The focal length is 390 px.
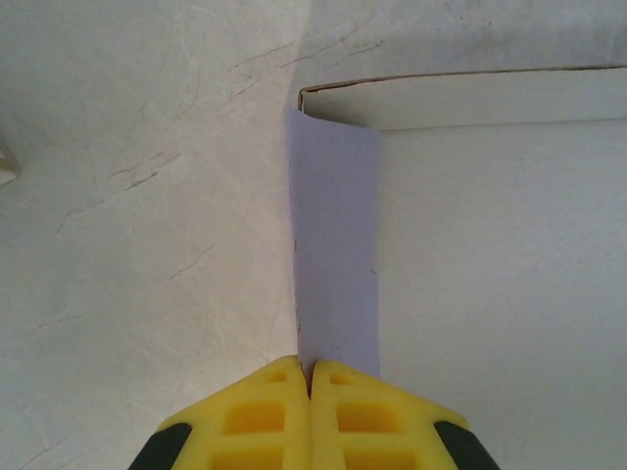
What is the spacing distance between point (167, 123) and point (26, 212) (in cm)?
4.5

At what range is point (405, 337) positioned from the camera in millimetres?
116

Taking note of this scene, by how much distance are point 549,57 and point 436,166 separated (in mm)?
47

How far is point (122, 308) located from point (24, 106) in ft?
0.197

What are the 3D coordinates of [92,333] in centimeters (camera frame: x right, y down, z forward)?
(-6.1, 2.8, 10.8)

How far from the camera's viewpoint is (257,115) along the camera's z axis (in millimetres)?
107

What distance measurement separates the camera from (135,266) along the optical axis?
0.353 feet

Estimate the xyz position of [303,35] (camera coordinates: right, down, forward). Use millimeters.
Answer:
(-1, -55, 106)

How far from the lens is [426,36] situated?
0.357 feet

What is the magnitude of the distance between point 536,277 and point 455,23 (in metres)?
0.080

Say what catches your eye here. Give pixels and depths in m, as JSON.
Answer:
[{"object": "cream inner panel", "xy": [490, 294], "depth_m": 0.117}]

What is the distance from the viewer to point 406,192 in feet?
0.365

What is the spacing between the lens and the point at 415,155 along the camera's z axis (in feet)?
0.362

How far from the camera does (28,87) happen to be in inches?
3.96

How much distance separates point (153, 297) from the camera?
0.109 metres
